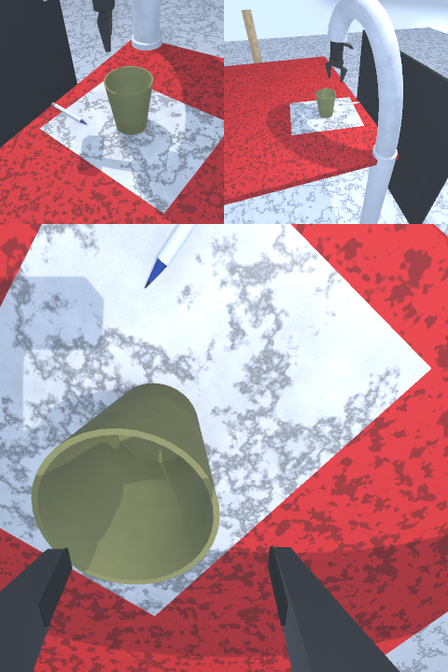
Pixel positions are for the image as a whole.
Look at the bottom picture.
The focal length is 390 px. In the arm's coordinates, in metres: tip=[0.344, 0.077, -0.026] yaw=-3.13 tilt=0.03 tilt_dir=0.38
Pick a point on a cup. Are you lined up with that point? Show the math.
Cup: pixel (131, 490)
Where the gripper would land: (183, 455)
Offset right in the image: about -0.042 m
Offset up in the image: about -0.062 m
Image right, in the arm's axes = (cos(yaw), sin(yaw)) = (cos(-3.13), sin(-3.13)) = (-1.000, -0.012)
Image up, in the arm's axes = (-sin(yaw), cos(yaw)) = (0.012, -1.000)
Move = offset right * image right + offset up * image up = -0.042 * (-1.000, -0.012) + (-0.062) * (0.012, -1.000) = (0.041, 0.063) m
Goal = tip + move = (0.344, 0.077) + (0.041, 0.063) = (0.385, 0.140) m
Distance to move = sqrt(0.041^2 + 0.063^2) = 0.075 m
Lined up (within 0.02 m)? 0.075 >= 0.02, so no
